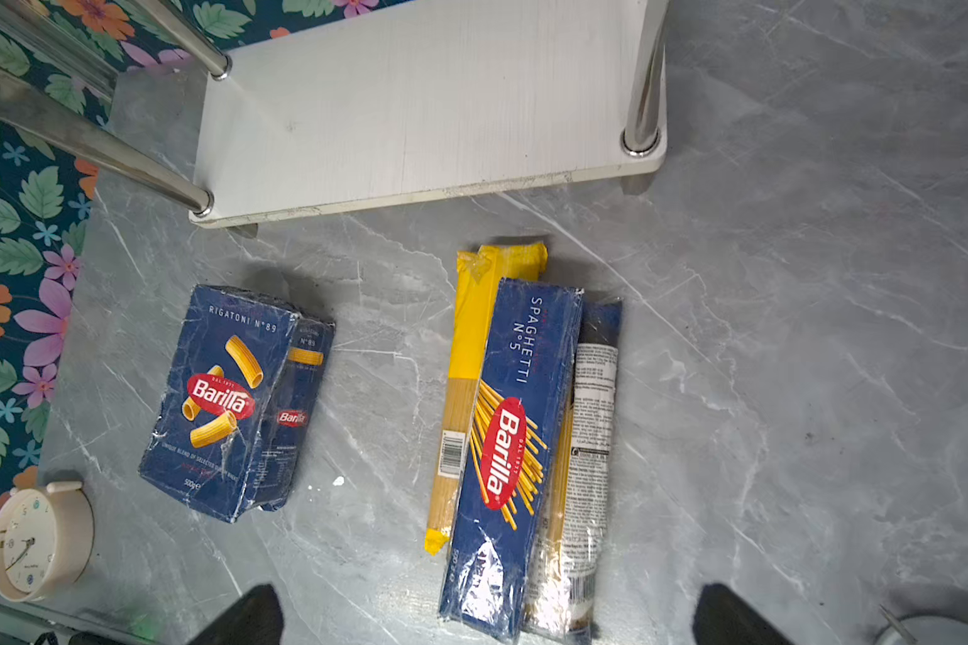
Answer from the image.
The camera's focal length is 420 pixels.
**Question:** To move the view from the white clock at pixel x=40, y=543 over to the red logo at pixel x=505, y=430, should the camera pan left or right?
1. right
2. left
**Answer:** 1. right

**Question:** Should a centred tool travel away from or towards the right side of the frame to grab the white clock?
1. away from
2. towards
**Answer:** 1. away from

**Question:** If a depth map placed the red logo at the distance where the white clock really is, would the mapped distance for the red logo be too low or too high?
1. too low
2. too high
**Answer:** 2. too high

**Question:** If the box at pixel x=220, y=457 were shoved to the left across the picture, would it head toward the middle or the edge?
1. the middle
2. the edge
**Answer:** 2. the edge

